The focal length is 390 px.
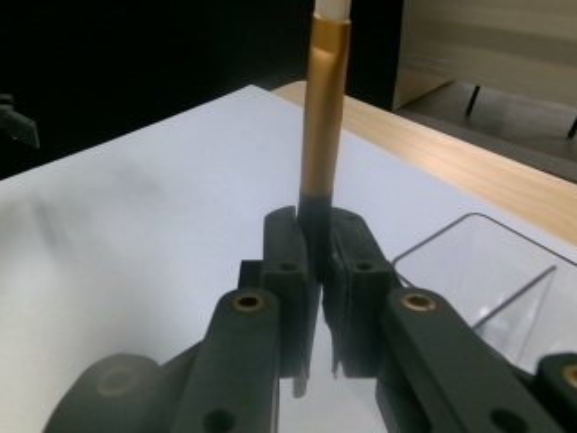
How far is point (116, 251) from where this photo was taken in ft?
1.233

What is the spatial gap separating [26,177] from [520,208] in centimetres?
60.3

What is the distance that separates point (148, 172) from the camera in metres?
0.486

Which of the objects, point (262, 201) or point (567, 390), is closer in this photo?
point (567, 390)

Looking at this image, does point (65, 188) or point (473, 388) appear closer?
point (473, 388)

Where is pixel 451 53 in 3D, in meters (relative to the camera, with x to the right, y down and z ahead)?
(0.620, -0.621, 1.499)

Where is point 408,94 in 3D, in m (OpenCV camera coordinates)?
(0.590, -0.600, 1.942)

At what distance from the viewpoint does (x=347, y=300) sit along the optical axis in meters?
0.078

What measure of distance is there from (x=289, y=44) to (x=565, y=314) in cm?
104.9

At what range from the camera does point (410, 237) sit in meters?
0.335

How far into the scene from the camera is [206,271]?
13.31 inches

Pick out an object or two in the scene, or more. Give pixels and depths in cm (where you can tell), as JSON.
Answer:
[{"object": "clear box", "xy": [487, 271]}, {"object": "pen", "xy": [325, 100], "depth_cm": 7.9}]

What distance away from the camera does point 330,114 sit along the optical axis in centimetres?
8.1

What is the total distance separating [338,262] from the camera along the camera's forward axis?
0.084 meters

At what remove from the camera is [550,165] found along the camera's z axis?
1447 mm

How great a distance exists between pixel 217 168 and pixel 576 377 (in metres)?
0.440

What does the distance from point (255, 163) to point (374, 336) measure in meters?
0.399

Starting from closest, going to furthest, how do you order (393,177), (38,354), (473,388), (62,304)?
(473,388), (38,354), (62,304), (393,177)
